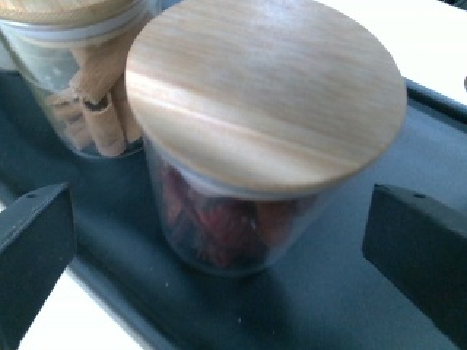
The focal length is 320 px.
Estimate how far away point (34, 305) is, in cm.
7.4
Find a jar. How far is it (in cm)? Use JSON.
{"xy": [69, 38], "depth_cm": 10.6}
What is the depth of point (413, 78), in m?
0.221
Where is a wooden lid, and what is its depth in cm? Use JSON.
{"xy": [267, 89], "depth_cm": 7.5}
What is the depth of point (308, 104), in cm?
7.3
